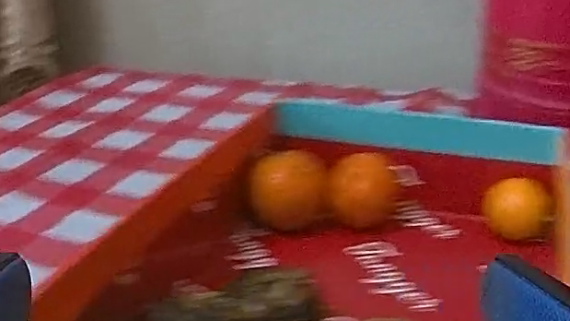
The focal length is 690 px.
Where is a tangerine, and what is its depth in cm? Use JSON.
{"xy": [286, 182], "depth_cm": 34.9}
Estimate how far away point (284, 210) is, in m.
0.349
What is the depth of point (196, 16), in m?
0.701
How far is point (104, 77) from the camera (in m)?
0.663
